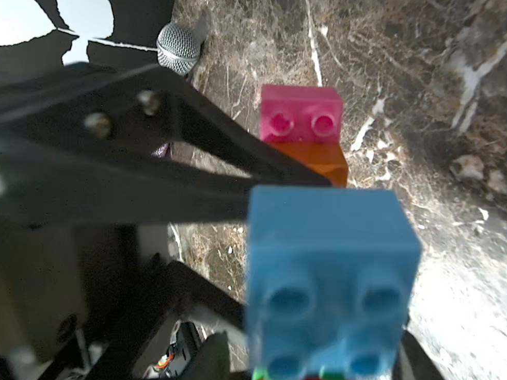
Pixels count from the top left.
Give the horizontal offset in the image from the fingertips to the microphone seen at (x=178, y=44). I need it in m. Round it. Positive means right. -0.15
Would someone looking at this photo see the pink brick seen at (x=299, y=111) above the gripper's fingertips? yes
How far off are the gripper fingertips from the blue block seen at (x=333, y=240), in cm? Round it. 5
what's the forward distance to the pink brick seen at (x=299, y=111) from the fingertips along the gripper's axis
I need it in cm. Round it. 6
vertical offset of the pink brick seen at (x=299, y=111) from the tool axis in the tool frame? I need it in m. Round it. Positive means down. -0.04
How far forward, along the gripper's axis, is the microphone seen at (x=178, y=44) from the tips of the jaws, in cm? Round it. 35
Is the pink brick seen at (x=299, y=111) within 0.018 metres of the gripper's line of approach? no
